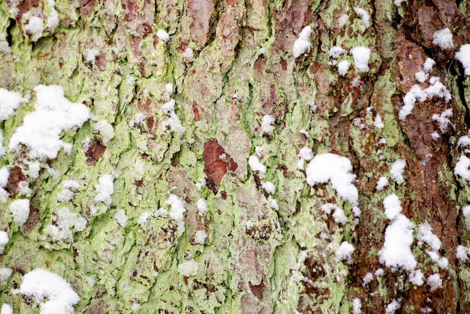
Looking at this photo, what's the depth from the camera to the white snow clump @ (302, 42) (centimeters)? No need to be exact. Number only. 26
